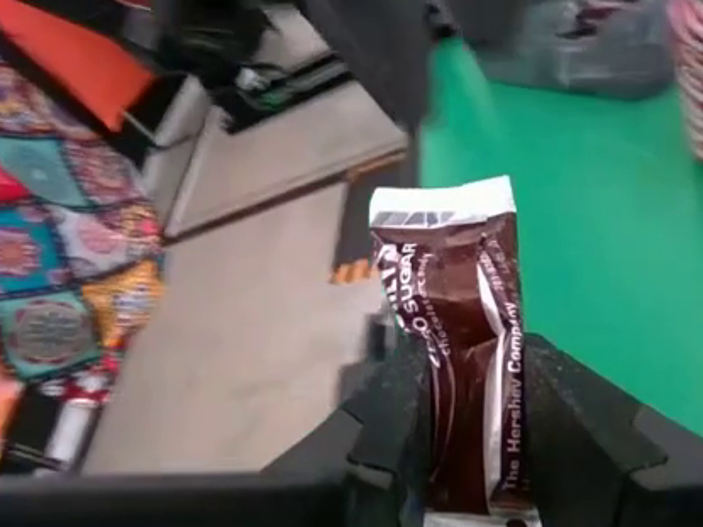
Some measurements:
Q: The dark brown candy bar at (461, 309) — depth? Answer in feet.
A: 0.3
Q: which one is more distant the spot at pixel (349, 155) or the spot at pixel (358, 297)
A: spot at pixel (349, 155)
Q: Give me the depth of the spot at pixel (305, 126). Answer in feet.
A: 8.5
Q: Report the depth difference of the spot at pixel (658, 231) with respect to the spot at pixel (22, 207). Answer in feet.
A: -6.2
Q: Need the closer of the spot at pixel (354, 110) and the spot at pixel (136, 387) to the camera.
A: spot at pixel (136, 387)
